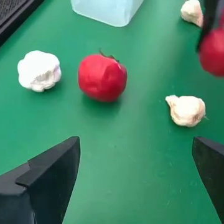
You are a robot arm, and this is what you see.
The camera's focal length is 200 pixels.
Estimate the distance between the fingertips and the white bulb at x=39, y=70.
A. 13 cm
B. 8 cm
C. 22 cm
C
